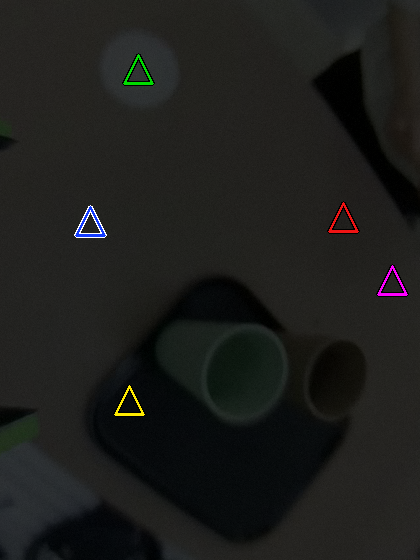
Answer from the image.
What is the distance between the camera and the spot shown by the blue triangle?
20.3 inches.
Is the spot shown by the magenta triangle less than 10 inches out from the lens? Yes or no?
No.
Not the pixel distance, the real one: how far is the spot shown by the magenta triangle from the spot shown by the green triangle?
19.2 inches.
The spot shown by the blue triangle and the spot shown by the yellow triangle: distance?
8.3 inches.
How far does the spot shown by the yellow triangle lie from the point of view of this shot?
21.1 inches.
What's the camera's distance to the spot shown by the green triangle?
21.0 inches.
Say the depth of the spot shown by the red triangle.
26.2 inches.
